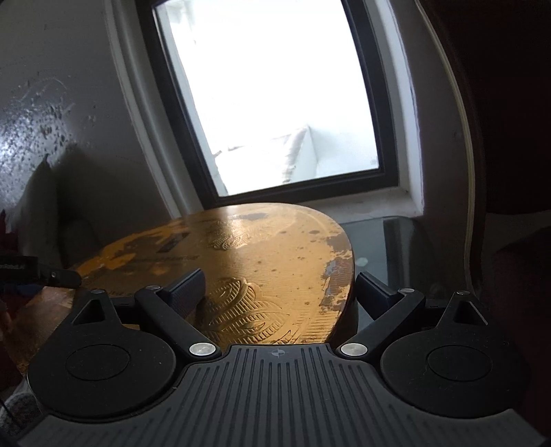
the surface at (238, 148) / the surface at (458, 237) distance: 52.4 cm
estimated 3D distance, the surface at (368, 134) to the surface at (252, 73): 29.7 cm
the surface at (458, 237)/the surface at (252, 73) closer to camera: The surface at (458, 237)
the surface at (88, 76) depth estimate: 41.8 cm
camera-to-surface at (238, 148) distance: 60.7 cm
